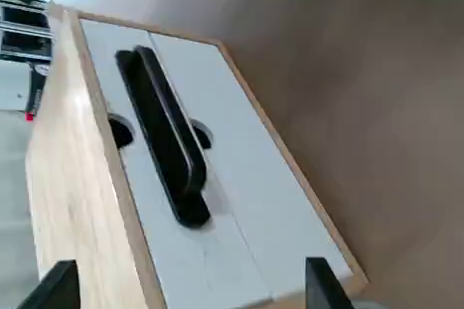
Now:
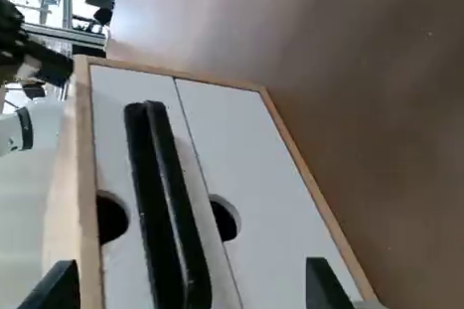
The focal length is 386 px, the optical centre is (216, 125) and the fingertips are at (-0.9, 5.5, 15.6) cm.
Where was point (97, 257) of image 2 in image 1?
[118, 156]
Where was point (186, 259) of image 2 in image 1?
[188, 151]
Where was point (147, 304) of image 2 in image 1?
[159, 187]
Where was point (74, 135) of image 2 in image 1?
[78, 73]
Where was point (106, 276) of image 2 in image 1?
[126, 170]
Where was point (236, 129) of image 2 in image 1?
[202, 73]
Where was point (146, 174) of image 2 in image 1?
[141, 101]
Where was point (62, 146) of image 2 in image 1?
[53, 90]
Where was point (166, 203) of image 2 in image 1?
[166, 117]
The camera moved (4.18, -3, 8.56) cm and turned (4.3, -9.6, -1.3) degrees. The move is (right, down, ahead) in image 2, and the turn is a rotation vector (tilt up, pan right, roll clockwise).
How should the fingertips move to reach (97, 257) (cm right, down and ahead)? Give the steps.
Match in image 1: (118, 156)
Lens distortion: small
With the camera's turn undone = (118, 156) rotated by (-4.3, 9.6, 1.3) degrees = (183, 183)
Parallax in x = 183 − 97 = 86 px
Pixels from centre = 183 − 216 = -33 px
Depth = (focal length × move right − pixels from centre × move ahead) / parallax = (386 × 4.18 − (-33) × 8.56) / 86 = (1613.48 − (-282.48)) / 86 = 1895.96 / 86 = 22.0 cm
Right of the camera = (x − centre x) × depth / focal length = (97 − 216) × 22.0 / 386 = -6.8 cm
Down from the camera = (y − centre y) × depth / focal length = (257 − 125) × 22.0 / 386 = 7.5 cm
Offset = (right, down, depth) − fingertips = (-6.8, 7.5, 22.0) − (-0.9, 5.5, 15.6) = (-5.9, 2.0, 6.4) cm
If I closed now, would that point be between the fingertips? no
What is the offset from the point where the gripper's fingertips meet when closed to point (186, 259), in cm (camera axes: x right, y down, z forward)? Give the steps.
Match in image 1: (188, 151)
Lens distortion: small
With the camera's turn undone = (188, 151) rotated by (-4.3, 9.6, 1.3) degrees = (252, 181)
Parallax in y = 181 − 259 = -78 px
Pixels from centre = 181 − 125 = 56 px
Depth = (focal length × move down − pixels from centre × move ahead) / parallax = (386 × (-3) − 56 × 8.56) / (-78) = (-1158 − 479.36) / (-78) = -1637.36 / (-78) = 21.0 cm
Right of the camera = (x − centre x) × depth / focal length = (186 − 216) × 21.0 / 386 = -1.6 cm
Down from the camera = (y − centre y) × depth / focal length = (259 − 125) × 21.0 / 386 = 7.3 cm
Offset = (right, down, depth) − fingertips = (-1.6, 7.3, 21.0) − (-0.9, 5.5, 15.6) = (-0.7, 1.8, 5.4) cm
If I closed now, would that point be between the fingertips? no
